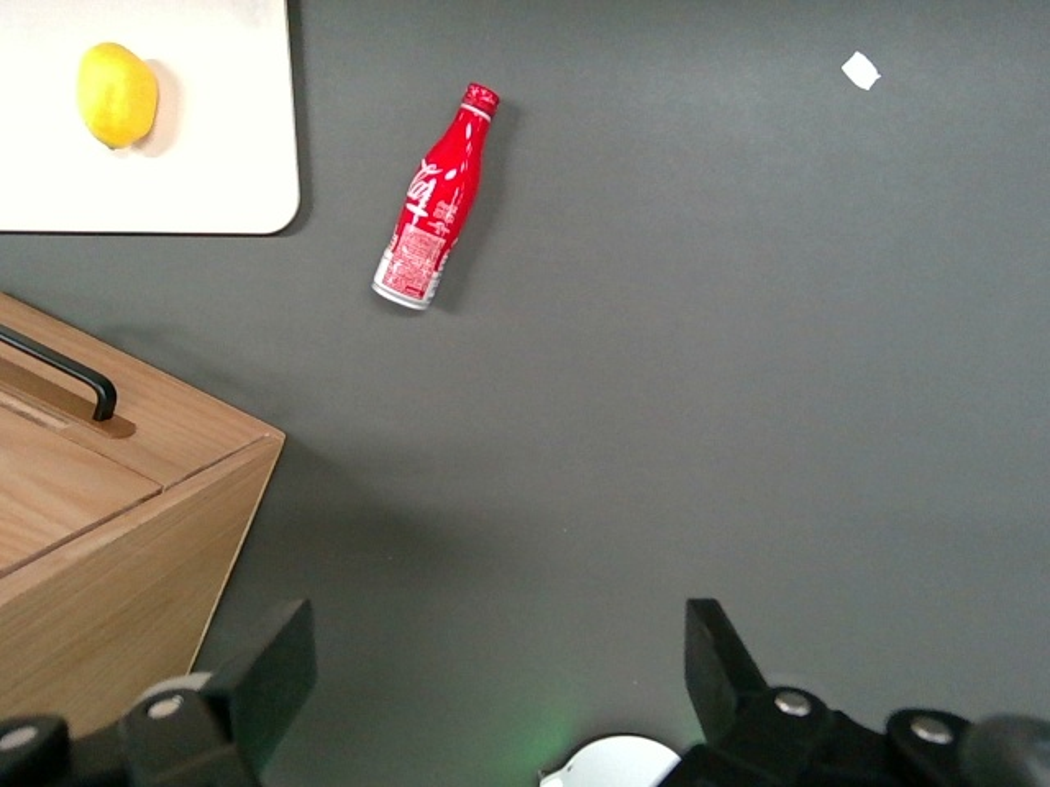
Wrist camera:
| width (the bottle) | 5.1 cm. |
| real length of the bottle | 18.5 cm. |
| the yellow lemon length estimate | 7.9 cm. |
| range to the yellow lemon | 51.0 cm. |
